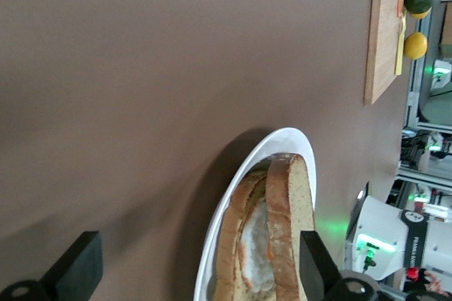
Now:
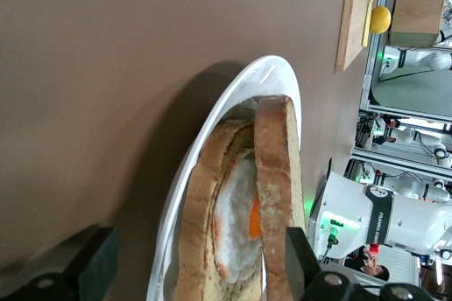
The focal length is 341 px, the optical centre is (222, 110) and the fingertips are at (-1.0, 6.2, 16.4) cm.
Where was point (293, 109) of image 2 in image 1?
[303, 162]
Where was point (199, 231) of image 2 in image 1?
[229, 254]
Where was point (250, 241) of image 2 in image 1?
[269, 262]
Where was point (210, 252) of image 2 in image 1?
[238, 269]
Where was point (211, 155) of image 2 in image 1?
[238, 200]
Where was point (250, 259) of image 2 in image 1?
[270, 275]
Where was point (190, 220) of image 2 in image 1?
[224, 246]
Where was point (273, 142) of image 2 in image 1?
[278, 194]
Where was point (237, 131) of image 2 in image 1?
[257, 182]
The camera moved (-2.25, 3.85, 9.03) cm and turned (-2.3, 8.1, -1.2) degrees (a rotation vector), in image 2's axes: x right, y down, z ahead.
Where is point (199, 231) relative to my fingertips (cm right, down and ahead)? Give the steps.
Same point in image 1: (229, 254)
Lens distortion: small
With the camera's turn undone = (229, 254) rotated by (2.3, -8.1, 1.2) degrees = (178, 239)
Shift in x = 178 - 199 = -21 px
Pixels from centre = 178 - 222 = -44 px
Depth = (focal length × move right - pixels from centre × move ahead) / shift = (341 × (-2.25) - (-44) × 9.03) / (-21) = (-767.25 - (-397.32)) / (-21) = -369.93 / (-21) = 17.6 cm
Right of the camera = (x - centre x) × depth / focal length = (199 - 222) × 17.6 / 341 = -1.2 cm
Down from the camera = (y - centre y) × depth / focal length = (231 - 110) × 17.6 / 341 = 6.2 cm
Offset = (right, down, depth) - fingertips = (-1.2, 6.2, 17.6) - (-1.0, 6.2, 16.4) = (-0.2, 0.0, 1.2) cm
Between the fingers? maybe
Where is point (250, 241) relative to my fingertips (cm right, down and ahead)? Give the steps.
Same point in image 1: (269, 262)
Lens distortion: small
With the camera's turn undone = (269, 262) rotated by (2.3, -8.1, 1.2) degrees = (217, 245)
Shift in x = 217 - 250 = -33 px
Pixels from centre = 217 - 222 = -5 px
Depth = (focal length × move right - pixels from centre × move ahead) / shift = (341 × (-2.25) - (-5) × 9.03) / (-33) = (-767.25 - (-45.15)) / (-33) = -722.1 / (-33) = 21.9 cm
Right of the camera = (x - centre x) × depth / focal length = (250 - 222) × 21.9 / 341 = 1.8 cm
Down from the camera = (y - centre y) × depth / focal length = (241 - 110) × 21.9 / 341 = 8.4 cm
Offset = (right, down, depth) - fingertips = (1.8, 8.4, 21.9) - (-1.0, 6.2, 16.4) = (2.8, 2.2, 5.5) cm
Between the fingers? no
